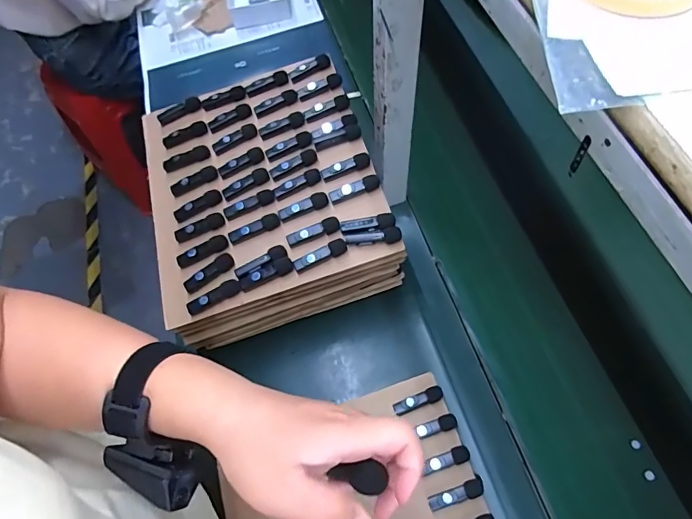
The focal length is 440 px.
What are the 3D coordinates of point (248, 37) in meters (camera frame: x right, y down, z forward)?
(-0.207, -0.475, 0.950)

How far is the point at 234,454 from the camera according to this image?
0.255 m

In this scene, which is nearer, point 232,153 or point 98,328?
point 98,328

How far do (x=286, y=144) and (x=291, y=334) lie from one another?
269mm

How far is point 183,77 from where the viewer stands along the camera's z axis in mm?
939

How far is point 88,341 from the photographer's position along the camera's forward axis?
0.314m

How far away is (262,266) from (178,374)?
246 millimetres

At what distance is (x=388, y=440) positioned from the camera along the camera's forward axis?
0.258m

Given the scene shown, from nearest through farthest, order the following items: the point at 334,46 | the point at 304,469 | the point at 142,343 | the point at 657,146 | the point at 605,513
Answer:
the point at 657,146 < the point at 304,469 < the point at 142,343 < the point at 605,513 < the point at 334,46

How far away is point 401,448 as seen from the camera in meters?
0.260

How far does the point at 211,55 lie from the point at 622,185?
3.019 ft

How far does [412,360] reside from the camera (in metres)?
0.641

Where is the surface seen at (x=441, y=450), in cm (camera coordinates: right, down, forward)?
(11.7, 23.2, 54.1)

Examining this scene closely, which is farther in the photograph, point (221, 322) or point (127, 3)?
point (127, 3)

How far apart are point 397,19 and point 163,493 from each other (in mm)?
439

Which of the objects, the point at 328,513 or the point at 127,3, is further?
the point at 127,3

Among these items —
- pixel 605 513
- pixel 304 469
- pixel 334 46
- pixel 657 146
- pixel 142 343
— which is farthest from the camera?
pixel 334 46

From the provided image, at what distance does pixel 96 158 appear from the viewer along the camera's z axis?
1669mm

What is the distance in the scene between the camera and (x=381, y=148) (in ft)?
1.949

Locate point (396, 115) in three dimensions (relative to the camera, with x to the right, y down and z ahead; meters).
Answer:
(0.063, -0.179, 0.546)

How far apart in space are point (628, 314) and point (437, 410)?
0.369 m

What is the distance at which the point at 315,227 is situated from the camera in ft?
1.760
